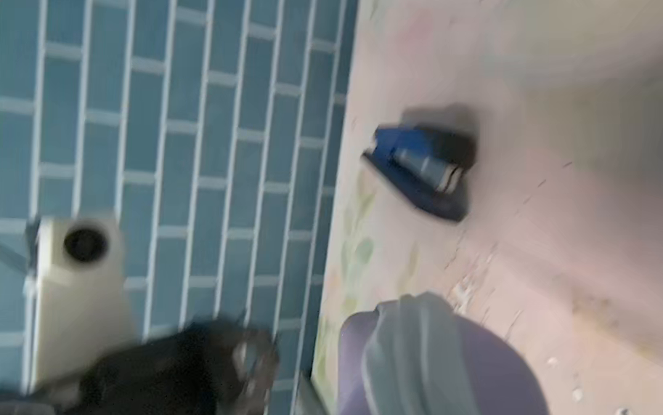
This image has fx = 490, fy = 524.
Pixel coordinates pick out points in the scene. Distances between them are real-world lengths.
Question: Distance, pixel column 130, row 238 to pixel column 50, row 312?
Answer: Just about 405 mm.

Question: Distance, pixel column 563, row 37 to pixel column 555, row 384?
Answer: Just about 193 mm.

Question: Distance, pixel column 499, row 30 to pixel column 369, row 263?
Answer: Just about 287 mm.

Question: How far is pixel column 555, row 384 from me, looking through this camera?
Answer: Approximately 273 mm.

